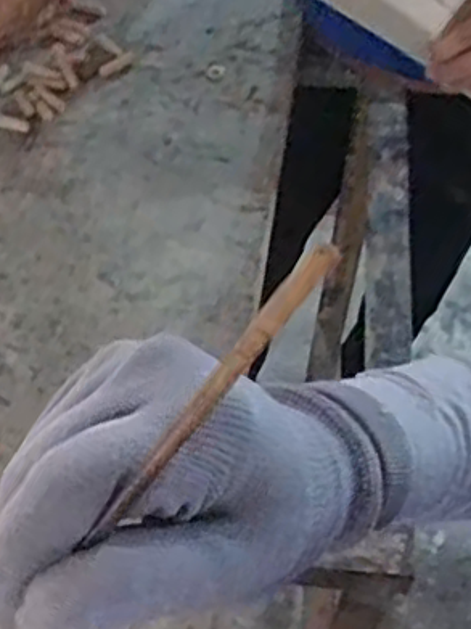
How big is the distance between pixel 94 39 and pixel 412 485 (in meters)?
0.80

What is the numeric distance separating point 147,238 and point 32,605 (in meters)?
0.65

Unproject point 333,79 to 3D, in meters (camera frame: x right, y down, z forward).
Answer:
(0.106, -0.253, 1.038)

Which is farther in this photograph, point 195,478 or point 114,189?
point 114,189

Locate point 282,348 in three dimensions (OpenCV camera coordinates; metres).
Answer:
(0.091, 0.070, 1.795)

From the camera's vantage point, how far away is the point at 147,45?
974 mm

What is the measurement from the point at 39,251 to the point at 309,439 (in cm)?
58.7

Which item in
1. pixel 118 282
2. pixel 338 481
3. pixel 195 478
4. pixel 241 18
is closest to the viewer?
pixel 195 478

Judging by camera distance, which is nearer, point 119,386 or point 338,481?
point 119,386

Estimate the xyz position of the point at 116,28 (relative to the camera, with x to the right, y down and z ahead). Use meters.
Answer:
(-0.126, -0.294, 0.979)

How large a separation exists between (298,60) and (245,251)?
314 mm

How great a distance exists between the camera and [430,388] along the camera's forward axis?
31.2 cm

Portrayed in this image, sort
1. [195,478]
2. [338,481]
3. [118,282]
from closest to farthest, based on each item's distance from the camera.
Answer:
[195,478] < [338,481] < [118,282]

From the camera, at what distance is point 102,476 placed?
0.19 meters

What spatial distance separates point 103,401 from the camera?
217mm

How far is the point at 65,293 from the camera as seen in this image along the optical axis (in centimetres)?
76.9

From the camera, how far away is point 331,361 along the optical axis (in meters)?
1.41

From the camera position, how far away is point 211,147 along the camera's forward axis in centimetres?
89.0

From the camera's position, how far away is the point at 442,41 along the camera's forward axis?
0.80 m

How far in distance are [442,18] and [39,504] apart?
69.5 centimetres

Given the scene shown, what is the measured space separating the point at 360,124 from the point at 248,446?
88.9cm

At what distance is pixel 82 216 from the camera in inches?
32.77
